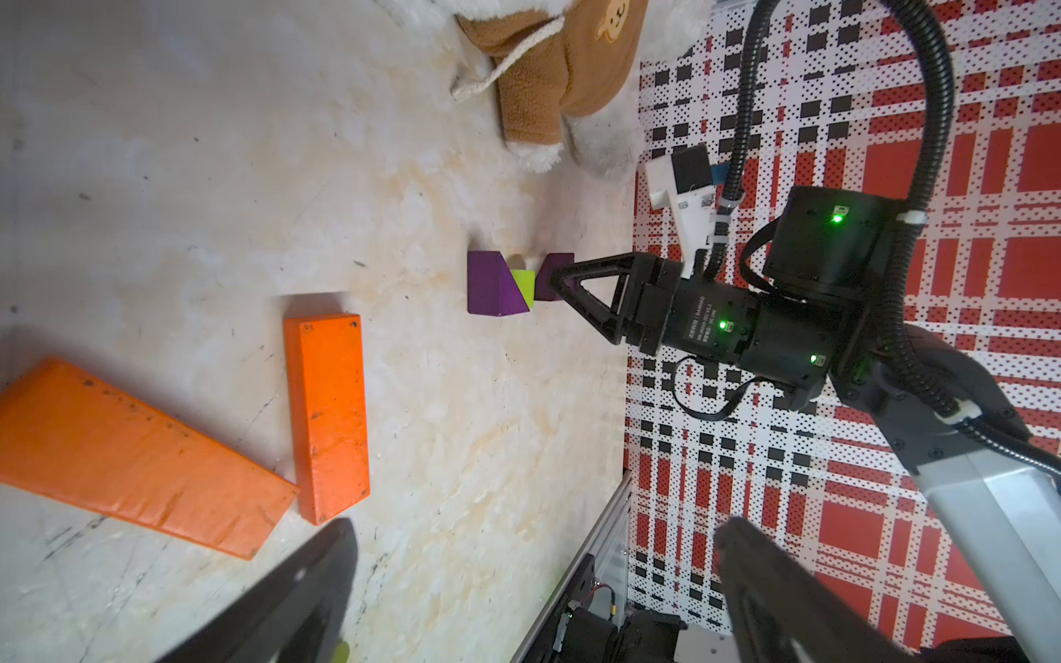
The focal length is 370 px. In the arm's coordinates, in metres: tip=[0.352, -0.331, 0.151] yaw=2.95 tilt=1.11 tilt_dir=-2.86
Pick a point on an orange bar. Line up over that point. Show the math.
Orange bar: at (94, 450)
Going straight down, the gripper lands at: (261, 446)
Error right in the image ≈ -0.049 m
Error up in the image ≈ 0.016 m
Image right, in the arm's axes = (cos(yaw), sin(yaw)) = (cos(2.95), sin(2.95)) = (-0.982, 0.190)
Image up, in the arm's axes = (-sin(yaw), cos(yaw)) = (-0.190, -0.982)
Move = error right * image right + error up * image up = -0.049 * (-0.982, 0.190) + 0.016 * (-0.190, -0.982) = (0.045, -0.025) m
Target = tip + move = (0.352, -0.331) + (0.045, -0.025) = (0.397, -0.356) m
Length of the move = sqrt(0.045^2 + (-0.025)^2) = 0.051 m
Already lined up (within 0.02 m)? 0.051 >= 0.02, so no
